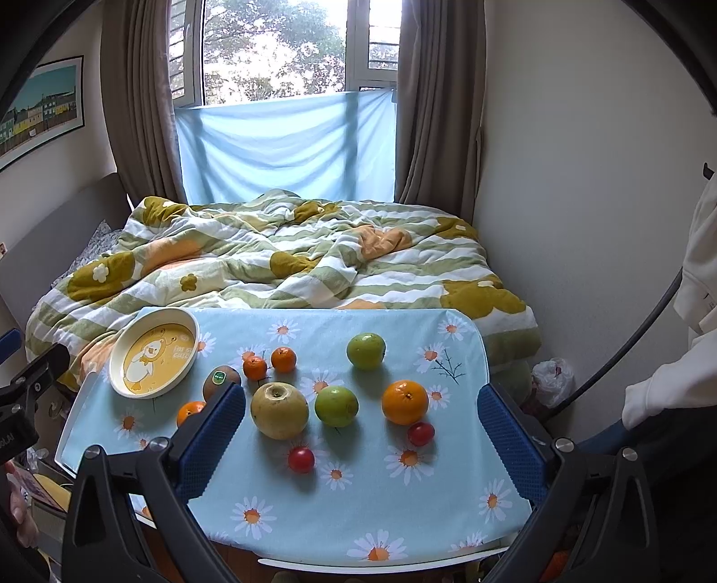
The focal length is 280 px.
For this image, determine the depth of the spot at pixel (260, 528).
20.8 centimetres, roughly.
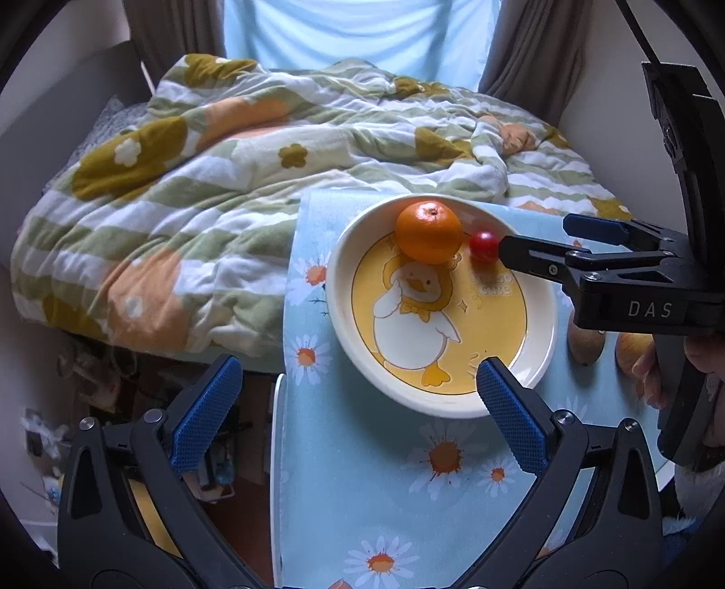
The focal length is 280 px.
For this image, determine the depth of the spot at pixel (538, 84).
95.9 centimetres, roughly.
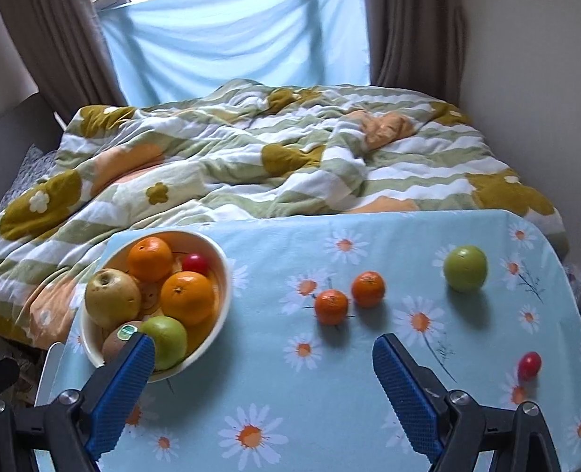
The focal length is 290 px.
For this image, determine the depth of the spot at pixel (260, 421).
22.7 centimetres, roughly.
